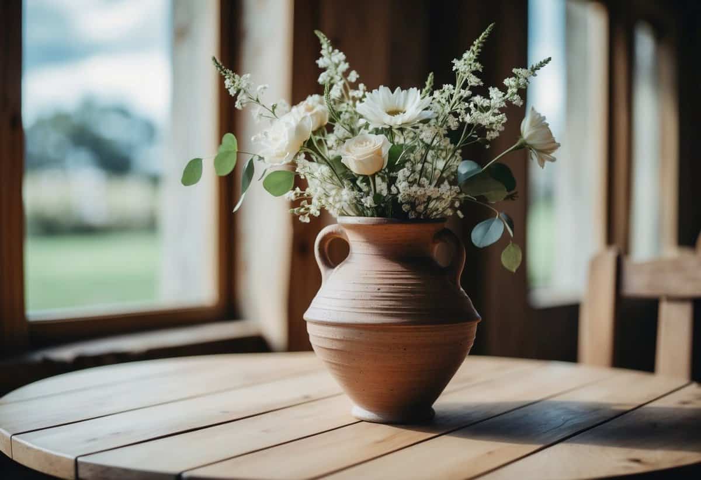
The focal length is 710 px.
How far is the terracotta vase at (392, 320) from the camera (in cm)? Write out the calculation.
Endpoints: (392, 220), (392, 423)
Physical span ≈ 27.9 cm
Span in pixels = 423 - 220 = 203 px
Distance = focal length × physical span / span in pixels = 710 × 27.9 / 203 = 97.6 cm
